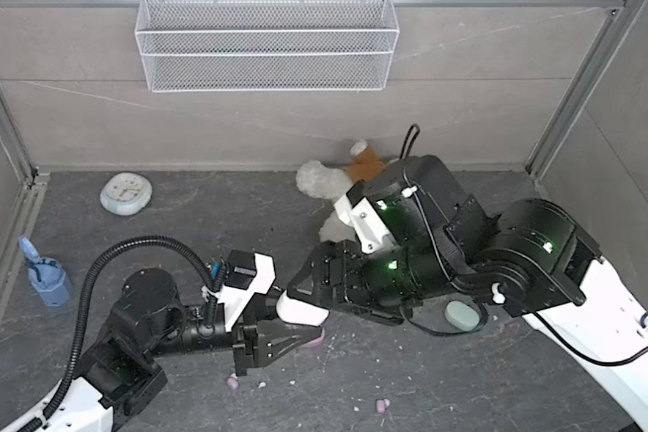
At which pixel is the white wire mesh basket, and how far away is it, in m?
(182, 51), 0.956 m
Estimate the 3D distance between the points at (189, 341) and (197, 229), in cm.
53.0
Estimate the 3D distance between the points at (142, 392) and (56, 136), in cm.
80.2
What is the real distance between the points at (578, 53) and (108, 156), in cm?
101.3
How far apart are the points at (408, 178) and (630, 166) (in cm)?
80.3
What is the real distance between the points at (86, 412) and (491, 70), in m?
0.975
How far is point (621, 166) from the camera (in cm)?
100.4
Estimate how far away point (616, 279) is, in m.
0.412
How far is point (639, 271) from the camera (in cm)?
96.9
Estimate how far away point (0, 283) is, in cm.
107.0
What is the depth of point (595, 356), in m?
0.413
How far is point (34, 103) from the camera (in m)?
1.125
